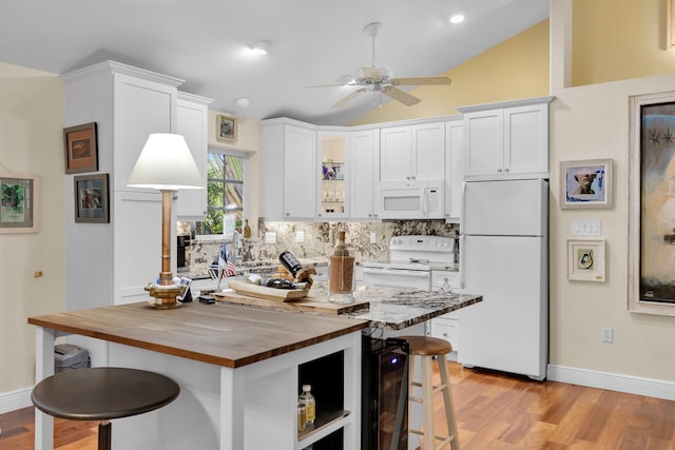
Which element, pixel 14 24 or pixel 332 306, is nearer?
pixel 332 306

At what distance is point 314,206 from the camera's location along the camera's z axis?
223 inches

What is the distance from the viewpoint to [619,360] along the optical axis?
4.04m

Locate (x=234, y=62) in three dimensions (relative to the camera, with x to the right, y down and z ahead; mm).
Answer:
(-873, -1379, 4285)

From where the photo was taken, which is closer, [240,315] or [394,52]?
[240,315]

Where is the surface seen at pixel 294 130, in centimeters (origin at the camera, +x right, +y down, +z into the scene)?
(-46, -103, 549)

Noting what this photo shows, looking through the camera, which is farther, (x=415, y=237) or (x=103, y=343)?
(x=415, y=237)

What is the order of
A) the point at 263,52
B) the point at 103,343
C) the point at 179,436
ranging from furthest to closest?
the point at 263,52
the point at 103,343
the point at 179,436

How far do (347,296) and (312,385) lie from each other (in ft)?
1.33

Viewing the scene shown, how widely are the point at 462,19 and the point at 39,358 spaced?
13.5 feet

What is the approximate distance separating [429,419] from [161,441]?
1.16 metres

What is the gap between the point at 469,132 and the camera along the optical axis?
15.3 ft

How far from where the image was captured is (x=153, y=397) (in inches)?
61.9

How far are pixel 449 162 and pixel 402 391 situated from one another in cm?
328

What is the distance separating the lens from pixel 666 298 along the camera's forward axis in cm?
384

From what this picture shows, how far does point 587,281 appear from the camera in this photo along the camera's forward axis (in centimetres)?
416

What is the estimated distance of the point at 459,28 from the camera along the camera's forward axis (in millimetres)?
4719

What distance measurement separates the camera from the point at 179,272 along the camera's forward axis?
4.36 metres

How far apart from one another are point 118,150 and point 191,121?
37.2 inches

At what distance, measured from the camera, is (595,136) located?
13.6 ft

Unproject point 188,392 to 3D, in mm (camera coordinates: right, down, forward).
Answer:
(-540, 606, 1824)

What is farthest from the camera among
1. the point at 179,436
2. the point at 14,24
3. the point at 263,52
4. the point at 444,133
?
the point at 444,133

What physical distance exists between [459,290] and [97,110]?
337cm
